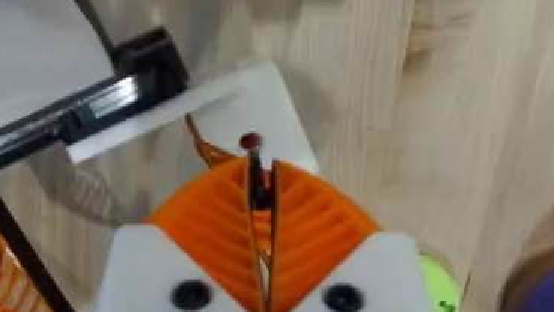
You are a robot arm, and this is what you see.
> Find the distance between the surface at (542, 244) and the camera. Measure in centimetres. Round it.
About 48 centimetres
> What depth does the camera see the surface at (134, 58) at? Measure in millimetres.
About 196 millimetres
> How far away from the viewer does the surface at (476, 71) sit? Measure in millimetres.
About 419 millimetres
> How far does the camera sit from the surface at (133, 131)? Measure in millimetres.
About 203 millimetres
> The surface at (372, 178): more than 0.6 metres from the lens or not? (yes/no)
No
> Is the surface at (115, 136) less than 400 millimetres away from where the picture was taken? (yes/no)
Yes
